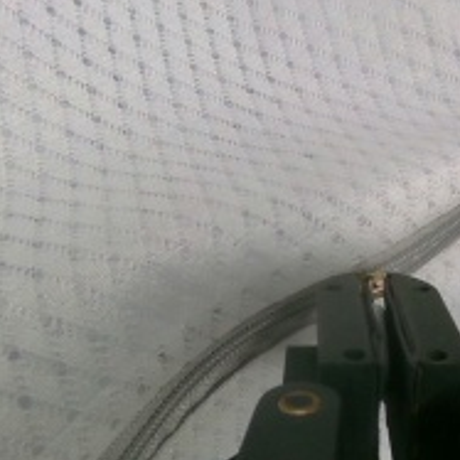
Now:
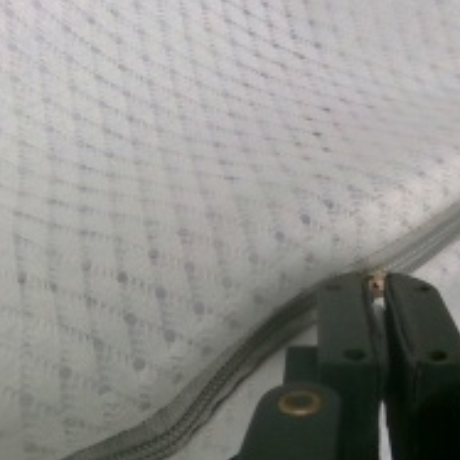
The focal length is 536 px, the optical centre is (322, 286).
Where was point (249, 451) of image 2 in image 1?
on the gripper
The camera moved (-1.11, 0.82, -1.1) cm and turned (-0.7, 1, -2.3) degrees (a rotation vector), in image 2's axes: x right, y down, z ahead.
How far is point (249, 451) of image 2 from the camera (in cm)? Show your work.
Same point in image 1: it moves with the camera, so can't triangulate
Depth: about 6.2 cm
